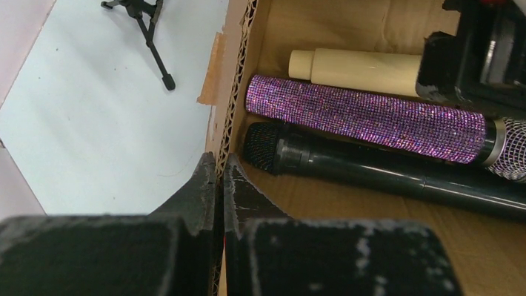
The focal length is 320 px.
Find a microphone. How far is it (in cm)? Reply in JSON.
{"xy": [439, 132], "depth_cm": 23.3}
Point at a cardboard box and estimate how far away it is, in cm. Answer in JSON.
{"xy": [291, 12], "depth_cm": 31.0}
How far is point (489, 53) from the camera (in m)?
0.100
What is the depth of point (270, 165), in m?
0.283
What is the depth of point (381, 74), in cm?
25.3
